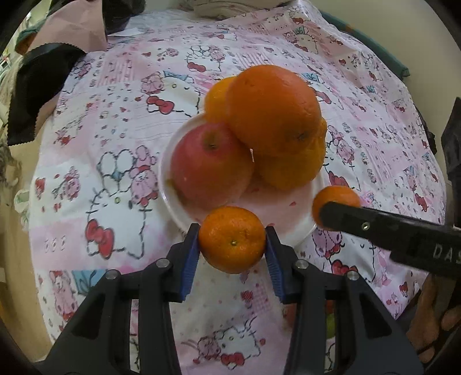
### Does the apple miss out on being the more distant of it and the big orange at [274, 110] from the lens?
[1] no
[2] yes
[1]

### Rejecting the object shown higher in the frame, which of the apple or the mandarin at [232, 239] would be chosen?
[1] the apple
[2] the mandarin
[2]

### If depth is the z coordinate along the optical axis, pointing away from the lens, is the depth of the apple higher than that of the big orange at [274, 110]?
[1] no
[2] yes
[2]

